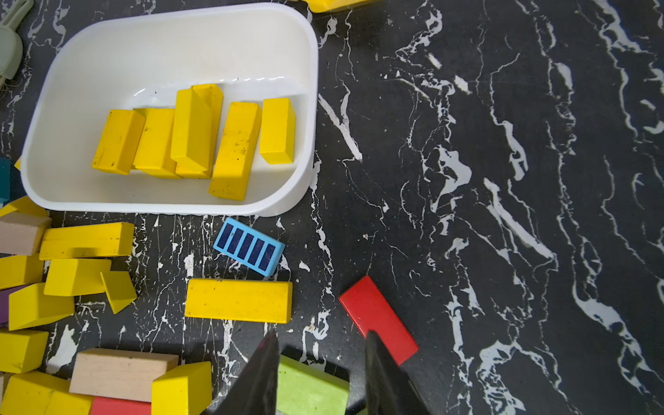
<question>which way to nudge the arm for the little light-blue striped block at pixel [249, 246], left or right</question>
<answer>left</answer>
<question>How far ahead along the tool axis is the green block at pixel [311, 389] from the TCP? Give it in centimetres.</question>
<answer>approximately 3.7 cm</answer>
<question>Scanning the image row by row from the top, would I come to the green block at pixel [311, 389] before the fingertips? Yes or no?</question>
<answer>no</answer>
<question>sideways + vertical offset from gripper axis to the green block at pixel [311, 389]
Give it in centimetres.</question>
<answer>0.9 cm to the left / 10.1 cm down</answer>
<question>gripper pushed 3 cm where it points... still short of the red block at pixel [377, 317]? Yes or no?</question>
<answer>yes</answer>
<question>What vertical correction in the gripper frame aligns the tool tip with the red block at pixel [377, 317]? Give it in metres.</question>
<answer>0.059 m down</answer>
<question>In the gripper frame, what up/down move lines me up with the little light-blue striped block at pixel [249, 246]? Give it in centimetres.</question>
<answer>2.9 cm down</answer>
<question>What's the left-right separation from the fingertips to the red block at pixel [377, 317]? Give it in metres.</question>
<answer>0.041 m to the right</answer>
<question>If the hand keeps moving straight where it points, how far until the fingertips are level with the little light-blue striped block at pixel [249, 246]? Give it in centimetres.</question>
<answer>approximately 10.5 cm</answer>
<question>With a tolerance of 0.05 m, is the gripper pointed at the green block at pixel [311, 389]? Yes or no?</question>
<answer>no</answer>
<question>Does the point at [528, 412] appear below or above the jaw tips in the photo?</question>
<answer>below</answer>
